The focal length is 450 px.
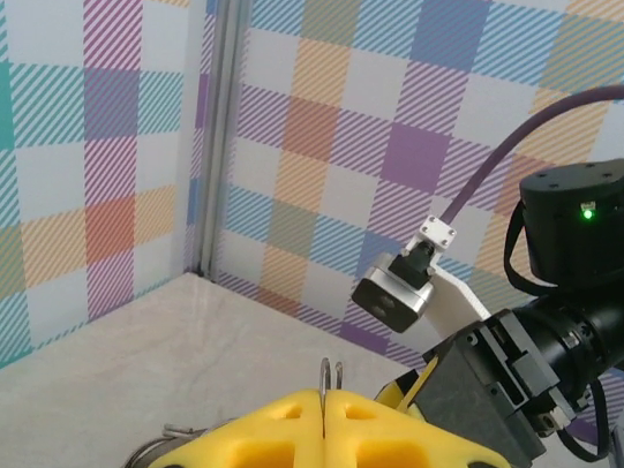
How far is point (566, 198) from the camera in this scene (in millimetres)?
235

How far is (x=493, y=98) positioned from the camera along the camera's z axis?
2.005 feet

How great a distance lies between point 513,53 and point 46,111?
1.889ft

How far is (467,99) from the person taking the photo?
0.625 meters

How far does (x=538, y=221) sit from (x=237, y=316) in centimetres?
55.7

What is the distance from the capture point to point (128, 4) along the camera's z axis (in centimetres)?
57.0

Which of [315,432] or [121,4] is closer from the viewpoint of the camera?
[315,432]

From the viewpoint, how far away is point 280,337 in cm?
69.8

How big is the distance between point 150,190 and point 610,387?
0.746 meters

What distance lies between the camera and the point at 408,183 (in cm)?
69.1

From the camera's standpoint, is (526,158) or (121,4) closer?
(121,4)

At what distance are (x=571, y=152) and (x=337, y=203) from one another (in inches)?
13.60

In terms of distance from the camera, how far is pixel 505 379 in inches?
8.13

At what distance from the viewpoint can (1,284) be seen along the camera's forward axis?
527 mm

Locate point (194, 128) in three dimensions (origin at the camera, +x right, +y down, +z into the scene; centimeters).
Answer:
(-19.6, -17.5, 76.1)

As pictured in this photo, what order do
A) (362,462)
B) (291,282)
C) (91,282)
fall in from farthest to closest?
(291,282) → (91,282) → (362,462)

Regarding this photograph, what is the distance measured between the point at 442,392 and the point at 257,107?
0.653 m

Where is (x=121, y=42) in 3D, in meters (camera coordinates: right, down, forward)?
(-0.240, -0.243, 0.579)

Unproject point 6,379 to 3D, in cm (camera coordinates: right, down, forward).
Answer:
(-35.4, 16.9, 52.2)

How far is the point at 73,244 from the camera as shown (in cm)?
60.4

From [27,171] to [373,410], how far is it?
0.559m

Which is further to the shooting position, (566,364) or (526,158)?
(526,158)

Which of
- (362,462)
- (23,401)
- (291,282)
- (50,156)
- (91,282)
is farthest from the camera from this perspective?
(291,282)
